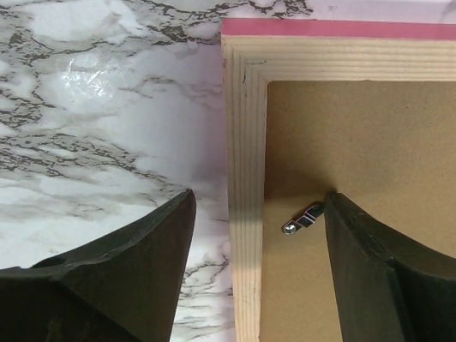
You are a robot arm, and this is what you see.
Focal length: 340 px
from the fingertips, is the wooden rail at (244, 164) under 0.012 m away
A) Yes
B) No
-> B) No
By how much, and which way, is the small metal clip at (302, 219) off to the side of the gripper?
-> right: 18 mm
